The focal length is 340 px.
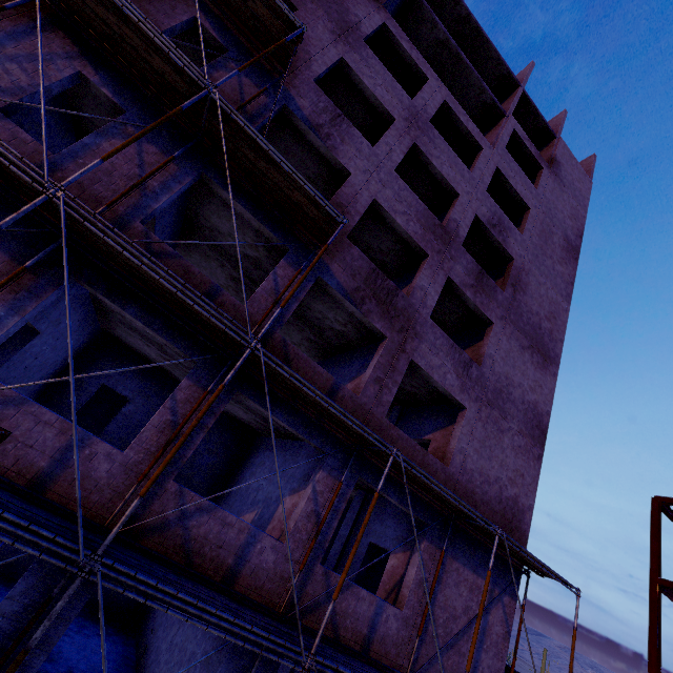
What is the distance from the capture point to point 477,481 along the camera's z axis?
11.2 m

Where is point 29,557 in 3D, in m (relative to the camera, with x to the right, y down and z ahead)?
(-10.17, 7.34, 11.16)

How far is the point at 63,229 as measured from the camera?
529 cm

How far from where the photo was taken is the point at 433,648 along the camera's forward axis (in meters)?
9.06

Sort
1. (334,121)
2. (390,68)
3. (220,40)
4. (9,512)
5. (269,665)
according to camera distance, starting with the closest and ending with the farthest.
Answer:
(9,512) → (269,665) → (220,40) → (334,121) → (390,68)

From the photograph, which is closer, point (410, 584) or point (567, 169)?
point (410, 584)

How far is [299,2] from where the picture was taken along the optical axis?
11812 mm

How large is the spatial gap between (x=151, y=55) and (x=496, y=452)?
15.0m

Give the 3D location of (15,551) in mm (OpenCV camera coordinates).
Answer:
(-10524, 7045, 11023)

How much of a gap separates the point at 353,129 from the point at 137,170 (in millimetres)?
7444

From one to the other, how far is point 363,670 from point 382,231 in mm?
12736

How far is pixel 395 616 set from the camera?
28.5ft

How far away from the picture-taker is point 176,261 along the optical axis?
25.6 feet

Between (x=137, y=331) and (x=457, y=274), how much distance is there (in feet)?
37.3

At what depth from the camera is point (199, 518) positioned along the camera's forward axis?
694 centimetres

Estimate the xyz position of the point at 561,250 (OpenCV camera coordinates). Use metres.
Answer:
(12.08, -4.61, 18.11)

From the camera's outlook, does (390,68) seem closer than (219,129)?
No

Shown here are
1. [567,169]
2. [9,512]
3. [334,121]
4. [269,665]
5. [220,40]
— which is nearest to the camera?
[9,512]

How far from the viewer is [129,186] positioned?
7.40 m

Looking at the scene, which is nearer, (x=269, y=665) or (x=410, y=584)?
(x=269, y=665)

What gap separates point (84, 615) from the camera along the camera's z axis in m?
11.1

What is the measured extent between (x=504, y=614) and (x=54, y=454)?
515 inches

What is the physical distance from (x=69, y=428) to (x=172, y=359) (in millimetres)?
4812
